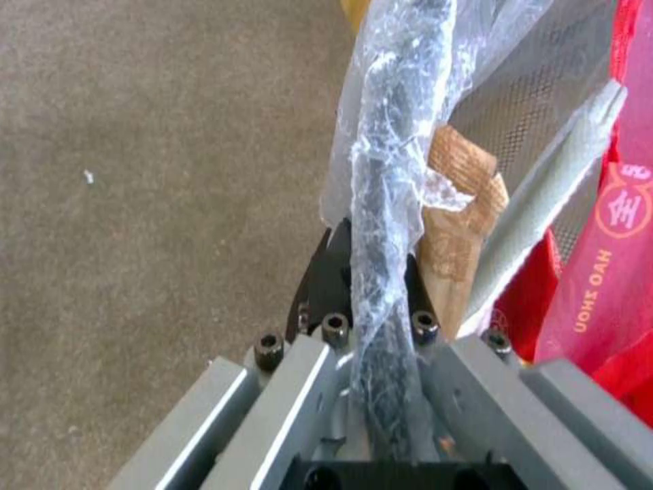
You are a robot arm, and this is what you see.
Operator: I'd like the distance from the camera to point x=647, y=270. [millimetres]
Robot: 184 mm
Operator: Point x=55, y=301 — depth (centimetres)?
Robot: 34.4 cm
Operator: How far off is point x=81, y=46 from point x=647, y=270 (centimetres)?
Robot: 64.9 cm
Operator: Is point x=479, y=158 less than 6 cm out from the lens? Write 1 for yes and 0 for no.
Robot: 0
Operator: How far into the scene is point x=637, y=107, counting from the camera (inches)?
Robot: 7.0 in
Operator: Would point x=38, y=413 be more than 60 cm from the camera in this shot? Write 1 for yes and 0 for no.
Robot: 0
